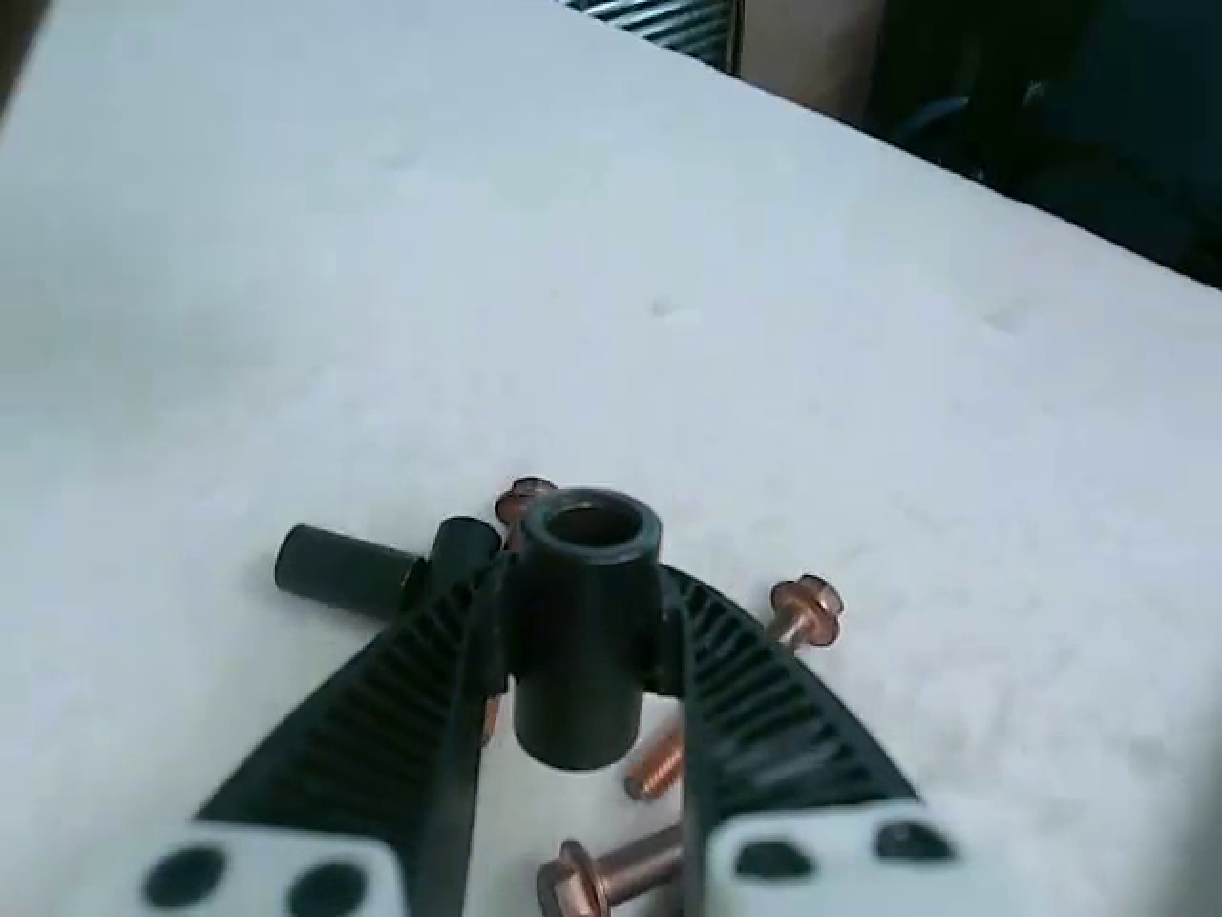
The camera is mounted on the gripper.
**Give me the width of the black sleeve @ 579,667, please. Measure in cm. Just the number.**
2.4

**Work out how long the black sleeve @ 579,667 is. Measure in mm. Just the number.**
44

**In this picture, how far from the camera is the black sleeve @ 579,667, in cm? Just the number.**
12.4

